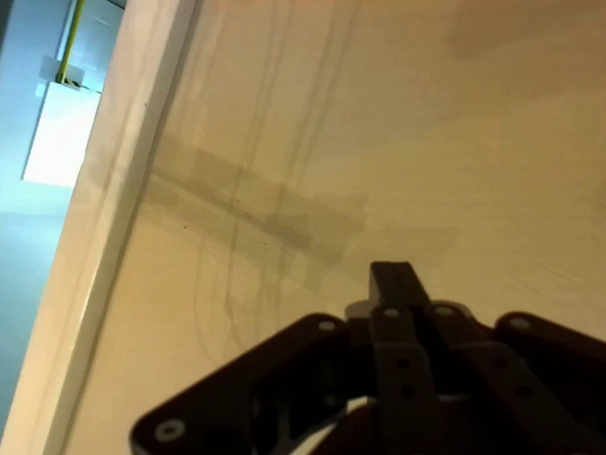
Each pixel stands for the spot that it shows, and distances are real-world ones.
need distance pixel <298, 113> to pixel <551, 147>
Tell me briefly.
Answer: About 7.1 in, straight-line.
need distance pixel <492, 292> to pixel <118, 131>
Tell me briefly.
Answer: About 14.3 in, straight-line.
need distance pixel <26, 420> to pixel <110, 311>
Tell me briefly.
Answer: About 6.7 in, straight-line.
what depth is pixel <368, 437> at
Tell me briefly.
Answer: 3.3 in.
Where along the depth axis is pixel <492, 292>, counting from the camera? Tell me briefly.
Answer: 11.2 in or so.
